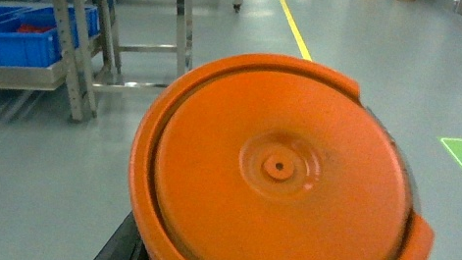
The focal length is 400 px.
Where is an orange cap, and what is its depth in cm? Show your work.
Location: (275, 192)
Edges: (143, 241), (398, 155)
Size in the image = √((398 − 143)² + (241 − 155)²) = 269 px
Real size ≈ 4.5 cm
Distance from the camera = focal length × real size ÷ size in the image = 400 × 4.5 ÷ 269 = 6.7 cm
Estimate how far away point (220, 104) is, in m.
0.068
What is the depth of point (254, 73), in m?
0.070
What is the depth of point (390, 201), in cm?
6.5
